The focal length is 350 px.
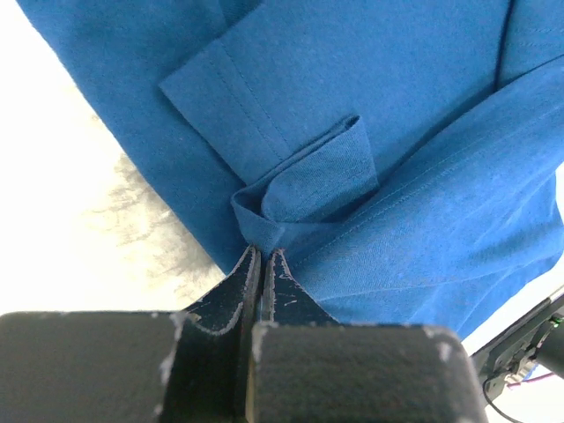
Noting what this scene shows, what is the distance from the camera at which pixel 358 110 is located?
15.9 cm

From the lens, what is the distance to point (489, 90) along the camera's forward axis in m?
0.197

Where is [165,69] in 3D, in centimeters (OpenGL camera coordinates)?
(-3.9, 4.9, -11.7)

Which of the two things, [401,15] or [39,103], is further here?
[401,15]

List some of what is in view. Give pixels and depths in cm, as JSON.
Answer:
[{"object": "t-shirt", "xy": [352, 88], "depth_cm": 15.3}]

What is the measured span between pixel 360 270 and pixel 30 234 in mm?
135

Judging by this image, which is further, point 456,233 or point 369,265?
point 456,233

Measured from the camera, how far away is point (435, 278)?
0.645ft

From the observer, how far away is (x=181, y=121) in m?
0.127

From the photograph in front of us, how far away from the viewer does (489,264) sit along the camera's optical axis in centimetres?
22.5

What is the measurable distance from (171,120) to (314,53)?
0.205ft

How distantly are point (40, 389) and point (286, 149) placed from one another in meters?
0.128

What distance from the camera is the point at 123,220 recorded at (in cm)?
13.6

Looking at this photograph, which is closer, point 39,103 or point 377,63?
point 39,103

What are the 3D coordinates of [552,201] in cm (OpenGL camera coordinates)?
(20.9, 1.0, -26.2)

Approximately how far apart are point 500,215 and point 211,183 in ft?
0.585

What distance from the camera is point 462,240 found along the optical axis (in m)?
0.200

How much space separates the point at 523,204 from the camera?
22.1 cm
